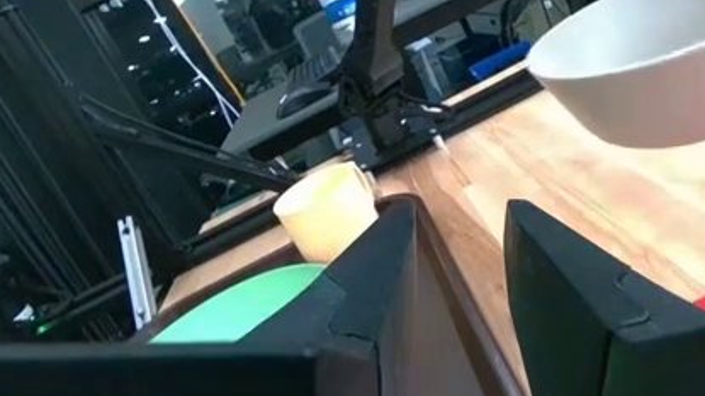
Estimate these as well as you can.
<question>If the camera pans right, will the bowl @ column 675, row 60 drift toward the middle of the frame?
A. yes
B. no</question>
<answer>A</answer>
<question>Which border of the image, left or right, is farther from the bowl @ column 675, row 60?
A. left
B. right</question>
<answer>A</answer>
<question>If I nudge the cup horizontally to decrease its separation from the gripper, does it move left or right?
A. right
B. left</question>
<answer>A</answer>
